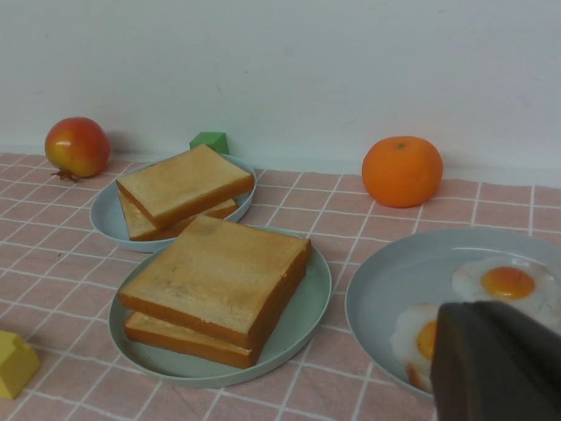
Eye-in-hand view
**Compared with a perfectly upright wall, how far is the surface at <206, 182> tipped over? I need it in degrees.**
88

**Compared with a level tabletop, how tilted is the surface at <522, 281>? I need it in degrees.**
10

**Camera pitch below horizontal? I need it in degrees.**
32

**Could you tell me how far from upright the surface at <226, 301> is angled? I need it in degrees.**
86

